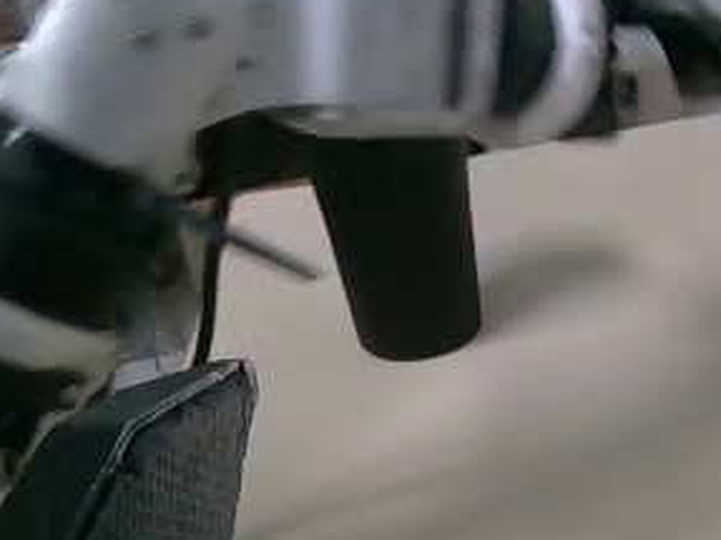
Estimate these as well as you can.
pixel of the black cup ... [398, 247]
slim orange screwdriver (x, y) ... slim orange screwdriver not visible
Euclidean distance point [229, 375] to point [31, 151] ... 167 millimetres
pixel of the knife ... not in this picture
